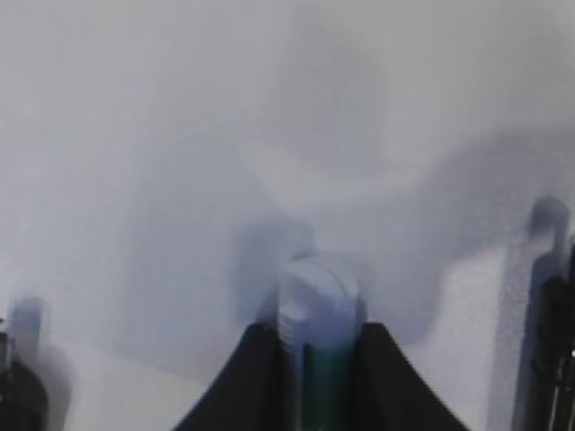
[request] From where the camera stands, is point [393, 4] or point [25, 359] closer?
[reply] point [393, 4]
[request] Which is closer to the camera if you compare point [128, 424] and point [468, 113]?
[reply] point [468, 113]
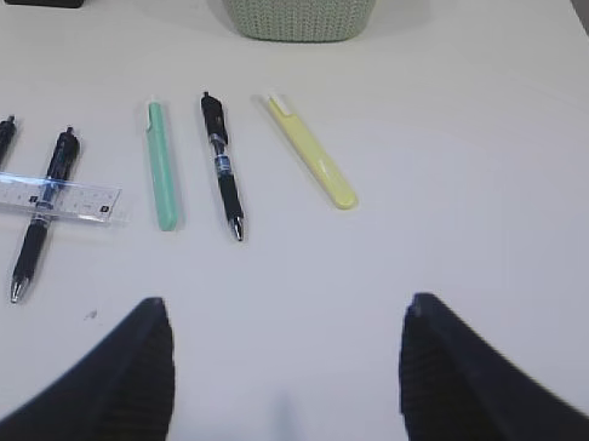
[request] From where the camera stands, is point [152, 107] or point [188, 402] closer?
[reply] point [188, 402]
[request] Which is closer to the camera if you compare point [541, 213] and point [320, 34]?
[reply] point [541, 213]
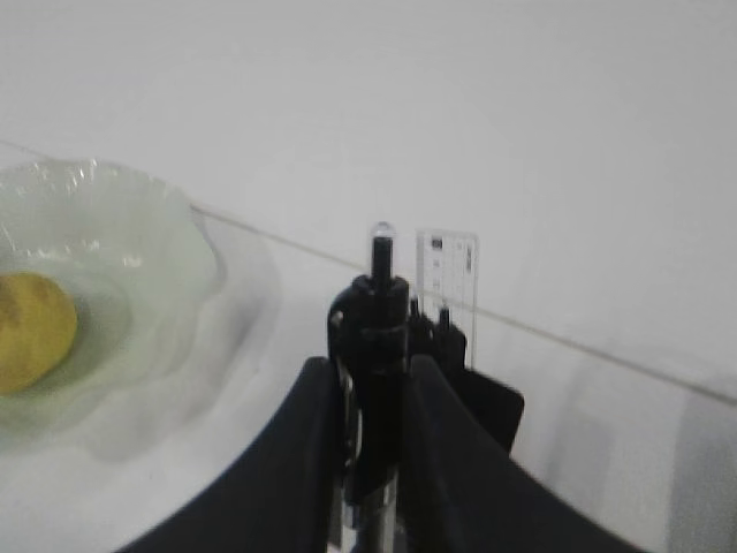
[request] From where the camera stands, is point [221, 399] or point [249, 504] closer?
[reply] point [249, 504]
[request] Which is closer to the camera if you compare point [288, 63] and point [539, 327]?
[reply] point [539, 327]
